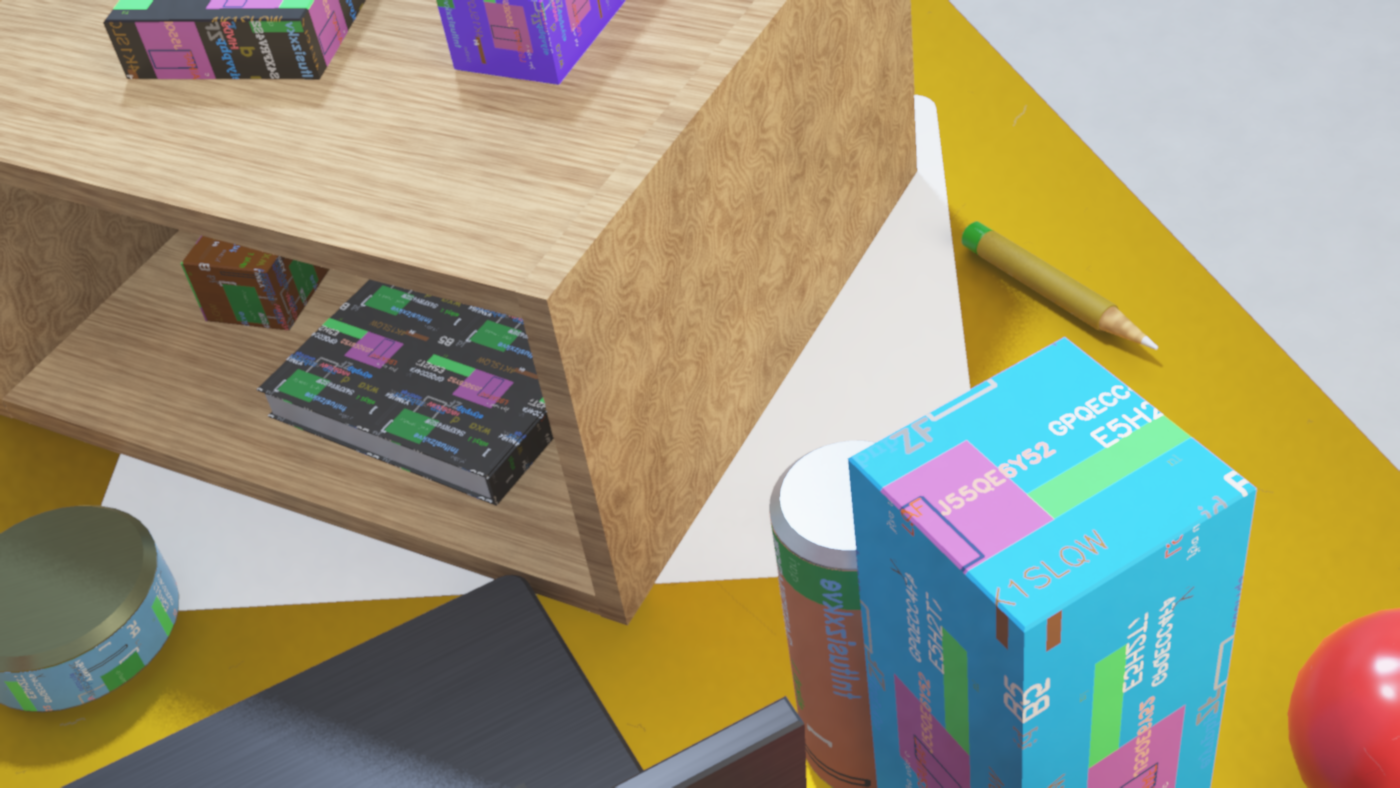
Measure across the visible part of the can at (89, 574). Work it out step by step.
True span ≈ 8.3 cm
Endpoints: (89, 505), (89, 702)
Apparent span = 702 − 505 = 197 px
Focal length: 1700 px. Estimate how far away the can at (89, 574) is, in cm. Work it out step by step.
Depth = focal length × true span ÷ apparent span = 1700 × 8.3 ÷ 197 = 71.6 cm
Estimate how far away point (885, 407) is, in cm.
73.5
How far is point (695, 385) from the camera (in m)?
0.670
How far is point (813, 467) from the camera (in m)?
0.532
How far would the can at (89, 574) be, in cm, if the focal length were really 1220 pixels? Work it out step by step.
Depth = focal length × true span ÷ apparent span = 1220 × 8.3 ÷ 197 = 51.4 cm
